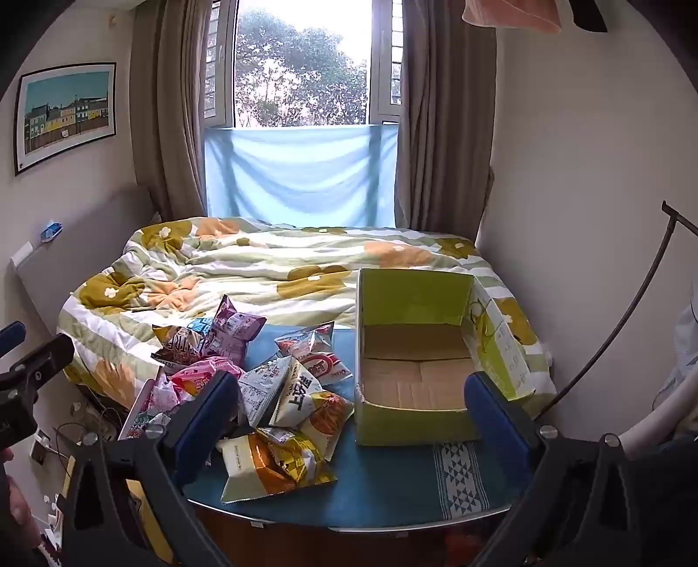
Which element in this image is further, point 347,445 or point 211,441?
point 347,445

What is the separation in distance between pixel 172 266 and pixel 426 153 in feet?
4.63

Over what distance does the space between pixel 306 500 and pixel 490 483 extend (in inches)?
10.46

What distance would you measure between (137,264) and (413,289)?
1.16 metres

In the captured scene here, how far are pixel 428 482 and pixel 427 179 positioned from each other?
1.42 meters

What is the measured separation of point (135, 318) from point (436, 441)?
1.04 m

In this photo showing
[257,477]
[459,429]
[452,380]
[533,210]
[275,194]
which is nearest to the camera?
[257,477]

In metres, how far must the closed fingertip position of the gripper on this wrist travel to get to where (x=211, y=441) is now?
0.07

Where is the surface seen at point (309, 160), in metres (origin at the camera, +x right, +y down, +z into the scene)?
(-0.250, -0.824, 1.448)

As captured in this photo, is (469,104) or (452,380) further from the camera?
(469,104)

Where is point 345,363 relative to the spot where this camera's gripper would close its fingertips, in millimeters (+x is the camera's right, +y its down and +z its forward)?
(-10, 86, 358)

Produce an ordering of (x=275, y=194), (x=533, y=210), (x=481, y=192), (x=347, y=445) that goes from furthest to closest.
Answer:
(x=275, y=194) → (x=481, y=192) → (x=533, y=210) → (x=347, y=445)

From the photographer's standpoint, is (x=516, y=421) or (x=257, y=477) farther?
(x=257, y=477)

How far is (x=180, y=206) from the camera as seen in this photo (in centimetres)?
134.5

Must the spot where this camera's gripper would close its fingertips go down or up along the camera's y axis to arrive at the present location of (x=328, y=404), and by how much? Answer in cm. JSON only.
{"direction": "down", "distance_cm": 10.9}

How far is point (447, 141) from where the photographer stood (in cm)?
123.3

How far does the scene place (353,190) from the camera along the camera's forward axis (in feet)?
5.12

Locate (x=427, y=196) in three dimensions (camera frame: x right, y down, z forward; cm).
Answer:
(43.9, -57.4, 141.2)

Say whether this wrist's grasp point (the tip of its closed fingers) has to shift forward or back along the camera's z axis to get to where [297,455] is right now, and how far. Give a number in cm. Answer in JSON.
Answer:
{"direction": "forward", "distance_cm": 16.1}

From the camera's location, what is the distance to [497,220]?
1.25m

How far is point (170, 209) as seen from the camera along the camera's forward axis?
1.36 meters

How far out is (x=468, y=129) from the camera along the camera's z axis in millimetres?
1156

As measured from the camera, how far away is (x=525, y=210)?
99.1 centimetres

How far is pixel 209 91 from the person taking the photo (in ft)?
3.64

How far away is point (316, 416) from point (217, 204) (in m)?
1.68

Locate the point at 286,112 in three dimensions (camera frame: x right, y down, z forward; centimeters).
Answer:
(-37.9, -109.8, 128.1)

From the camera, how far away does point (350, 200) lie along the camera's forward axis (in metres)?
1.60
